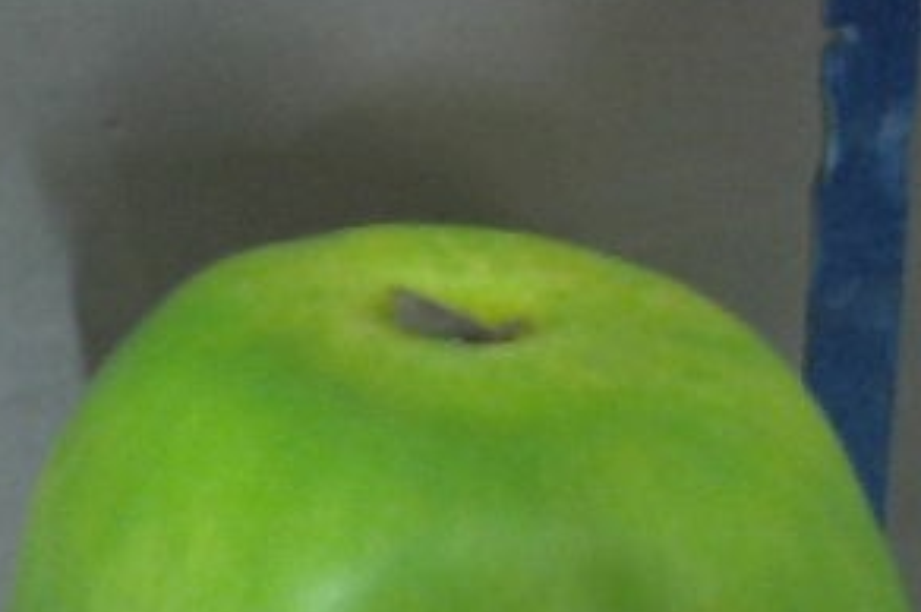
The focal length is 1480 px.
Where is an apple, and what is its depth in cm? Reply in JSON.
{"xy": [455, 566], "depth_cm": 11.3}
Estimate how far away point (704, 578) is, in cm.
11.6
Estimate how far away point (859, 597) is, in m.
0.124
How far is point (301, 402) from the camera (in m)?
0.124
